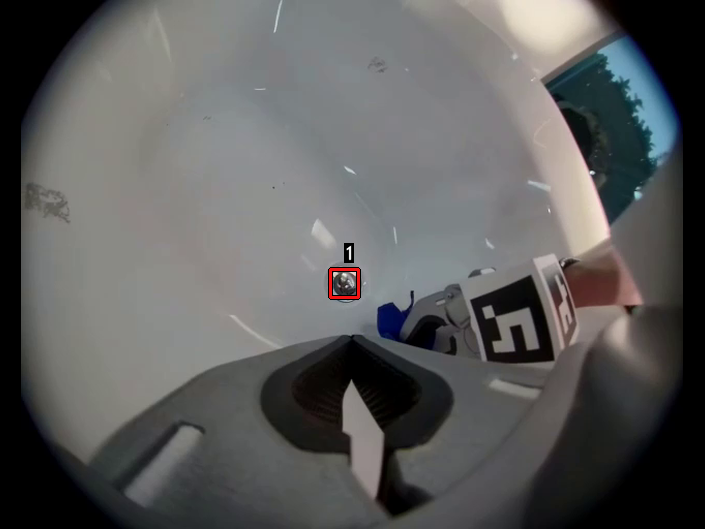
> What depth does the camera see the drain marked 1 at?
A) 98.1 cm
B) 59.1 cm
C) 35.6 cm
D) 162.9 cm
C
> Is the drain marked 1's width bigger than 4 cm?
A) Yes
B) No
A
